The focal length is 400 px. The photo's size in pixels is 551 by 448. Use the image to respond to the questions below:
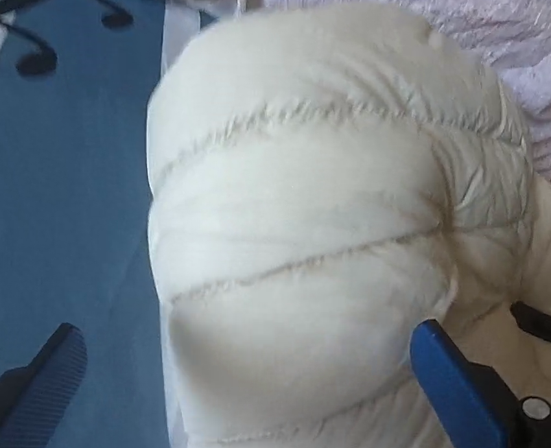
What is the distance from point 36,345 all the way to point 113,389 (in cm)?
3.7

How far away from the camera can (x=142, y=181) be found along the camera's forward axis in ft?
0.64

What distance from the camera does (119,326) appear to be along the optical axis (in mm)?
160

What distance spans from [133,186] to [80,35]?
115 mm

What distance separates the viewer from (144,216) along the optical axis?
18.9 centimetres

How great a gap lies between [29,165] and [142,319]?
3.66 inches

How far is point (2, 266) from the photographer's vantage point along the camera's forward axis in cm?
14.1

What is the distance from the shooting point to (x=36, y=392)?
73 millimetres

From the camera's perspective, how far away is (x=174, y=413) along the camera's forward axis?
156 mm

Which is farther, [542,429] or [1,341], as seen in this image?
[1,341]

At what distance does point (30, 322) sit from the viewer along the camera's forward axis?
13.9cm

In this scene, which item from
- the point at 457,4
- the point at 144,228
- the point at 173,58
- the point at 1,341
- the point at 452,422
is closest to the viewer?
the point at 452,422

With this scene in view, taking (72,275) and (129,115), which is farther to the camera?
(129,115)

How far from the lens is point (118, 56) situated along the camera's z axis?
0.723ft

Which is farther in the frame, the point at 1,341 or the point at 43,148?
the point at 43,148

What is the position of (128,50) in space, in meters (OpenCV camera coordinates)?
(-0.093, -0.112, 0.227)

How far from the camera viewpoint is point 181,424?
156 mm

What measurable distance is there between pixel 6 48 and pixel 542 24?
0.46 metres

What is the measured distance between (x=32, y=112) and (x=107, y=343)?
125 mm

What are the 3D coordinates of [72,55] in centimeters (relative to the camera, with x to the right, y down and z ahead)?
(-12.1, -10.2, 20.2)

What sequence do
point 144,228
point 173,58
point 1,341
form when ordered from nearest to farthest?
point 1,341 → point 144,228 → point 173,58

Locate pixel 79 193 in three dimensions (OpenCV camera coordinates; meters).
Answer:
(-0.094, -0.014, 0.174)

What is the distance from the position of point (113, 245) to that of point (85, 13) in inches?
6.59
